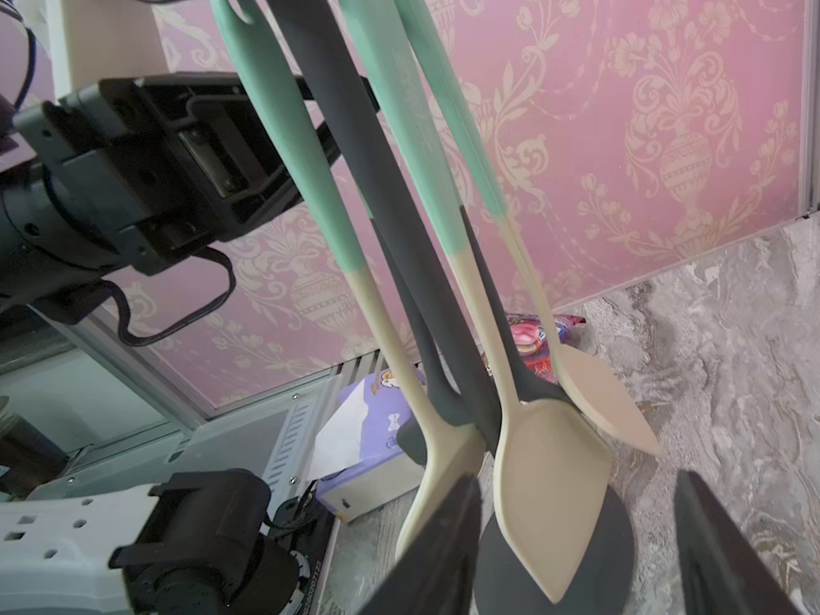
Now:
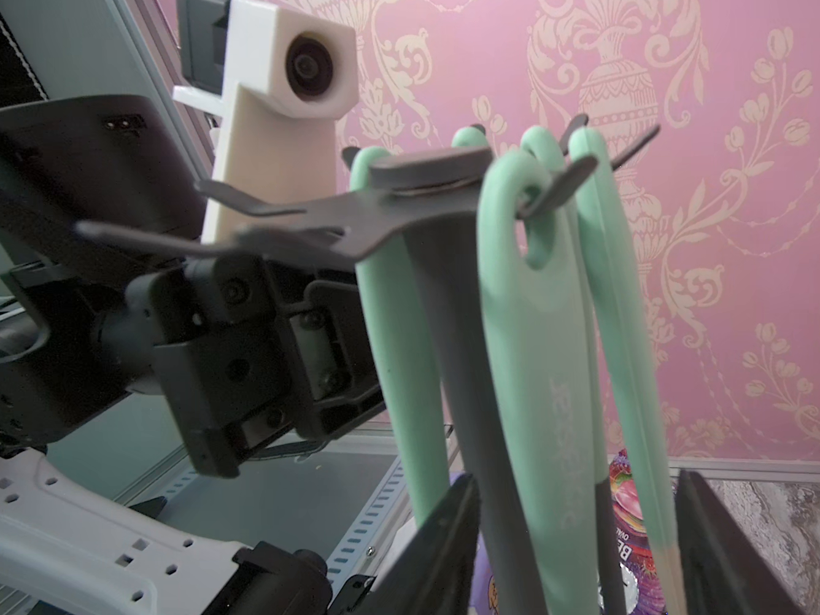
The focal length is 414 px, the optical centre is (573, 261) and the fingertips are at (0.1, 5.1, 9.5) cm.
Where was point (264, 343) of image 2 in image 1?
[161, 161]
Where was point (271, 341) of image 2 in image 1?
[166, 159]
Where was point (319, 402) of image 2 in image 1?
[227, 199]
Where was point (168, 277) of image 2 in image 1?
[54, 108]
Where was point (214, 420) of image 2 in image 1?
[144, 209]
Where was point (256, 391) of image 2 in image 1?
[167, 196]
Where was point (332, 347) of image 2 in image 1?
[222, 161]
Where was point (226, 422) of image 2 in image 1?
[158, 219]
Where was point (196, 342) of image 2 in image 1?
[104, 149]
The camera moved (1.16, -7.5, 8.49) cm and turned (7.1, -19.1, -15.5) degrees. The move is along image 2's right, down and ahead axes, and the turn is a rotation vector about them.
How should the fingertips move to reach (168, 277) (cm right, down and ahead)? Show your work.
In image 1: (54, 108)
Lens distortion: small
With the camera's turn undone = (54, 108) rotated by (-7.1, 19.1, 15.5) degrees = (356, 115)
Disparity in x = 356 - 168 = 188 px
Pixels from centre = 356 - 573 = -217 px
Depth = (focal length × move right - pixels from centre × move ahead) / disparity = (414 × 1.16 - (-217) × 8.49) / 188 = (480.24 - (-1842.33)) / 188 = 2322.57 / 188 = 12.4 cm
Right of the camera = (x - centre x) × depth / focal length = (168 - 573) × 12.4 / 414 = -12.1 cm
Down from the camera = (y - centre y) × depth / focal length = (277 - 261) × 12.4 / 414 = 0.5 cm
Offset = (right, down, depth) - fingertips = (-12.1, 0.5, 12.4) - (0.1, 5.1, 9.5) = (-12.2, -4.6, 2.9) cm
Between the fingers? no
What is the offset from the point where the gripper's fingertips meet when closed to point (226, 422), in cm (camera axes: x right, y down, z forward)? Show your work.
In image 1: (158, 219)
Lens distortion: small
With the camera's turn undone = (158, 219) rotated by (-7.1, 19.1, 15.5) degrees = (387, 205)
Disparity in y = 205 - 422 = -217 px
Pixels from centre = 205 - 261 = -56 px
Depth = (focal length × move down - pixels from centre × move ahead) / disparity = (414 × (-7.5) - (-56) × 8.49) / (-217) = (-3105 - (-475.44)) / (-217) = -2629.56 / (-217) = 12.1 cm
Right of the camera ≈ -10.2 cm
Down from the camera ≈ 4.4 cm
Offset = (right, down, depth) - fingertips = (-10.2, 4.4, 12.1) - (0.1, 5.1, 9.5) = (-10.3, -0.7, 2.6) cm
Between the fingers? no
